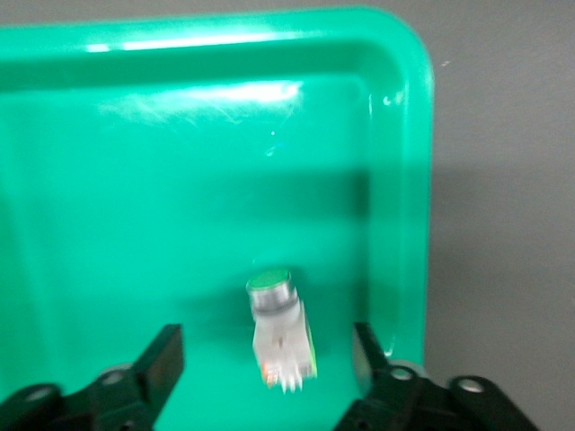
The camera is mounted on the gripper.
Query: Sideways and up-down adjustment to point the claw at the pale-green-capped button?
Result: right: 5 millimeters, up: 0 millimeters
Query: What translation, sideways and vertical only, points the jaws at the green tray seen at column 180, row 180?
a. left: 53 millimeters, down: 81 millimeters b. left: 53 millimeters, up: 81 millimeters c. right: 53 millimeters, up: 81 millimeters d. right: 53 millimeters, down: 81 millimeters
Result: b
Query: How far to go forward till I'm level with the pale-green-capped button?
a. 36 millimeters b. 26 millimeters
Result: b
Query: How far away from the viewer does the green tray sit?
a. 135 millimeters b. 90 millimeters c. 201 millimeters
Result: c
